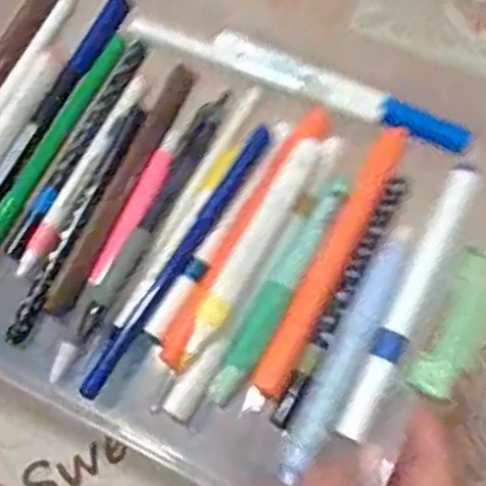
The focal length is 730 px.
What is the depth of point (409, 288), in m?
0.323
